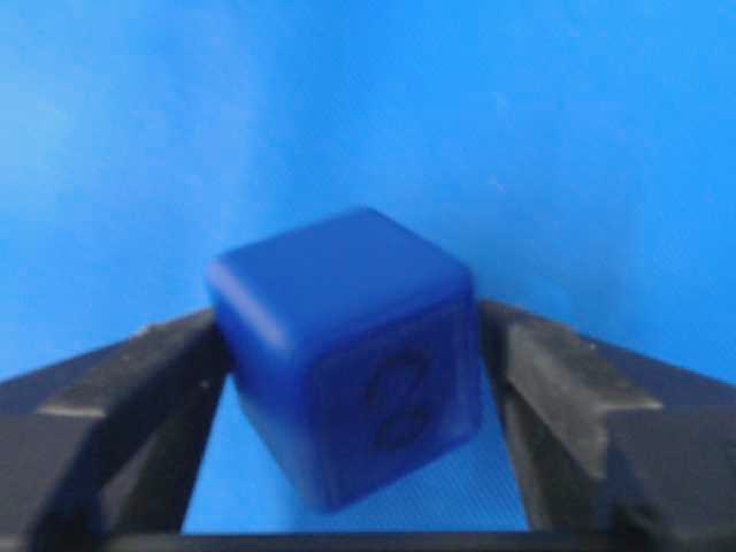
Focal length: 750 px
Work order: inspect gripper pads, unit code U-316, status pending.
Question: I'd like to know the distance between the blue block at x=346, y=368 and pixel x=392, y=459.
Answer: 2.3 cm

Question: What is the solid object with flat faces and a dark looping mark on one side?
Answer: It is a blue block.

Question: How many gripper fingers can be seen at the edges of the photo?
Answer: Two

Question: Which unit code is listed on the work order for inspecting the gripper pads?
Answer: The unit code listed is U-316.

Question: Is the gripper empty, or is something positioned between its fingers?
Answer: Something is between its fingers

